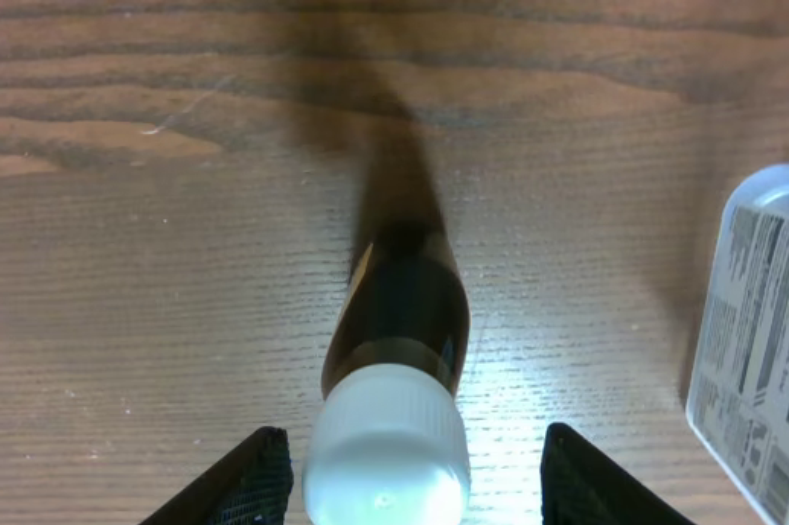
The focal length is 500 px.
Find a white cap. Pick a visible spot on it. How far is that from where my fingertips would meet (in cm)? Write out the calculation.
Where the fingertips would meet: at (398, 450), depth ≈ 9.5 cm
White cap: at (387, 466), depth ≈ 8.0 cm
Forward = object depth − fingertip depth = 8.0 − 9.5 = -1.5 cm
Right of the fingertips ≈ -0.2 cm
Down from the fingertips ≈ -0.3 cm
Total distance = √(forward² + right² + down²) = √((-1.5)² + (-0.2)² + (-0.3)²) = 1.5 cm
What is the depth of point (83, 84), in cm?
16.9
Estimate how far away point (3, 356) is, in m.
0.20
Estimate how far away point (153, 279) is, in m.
0.19
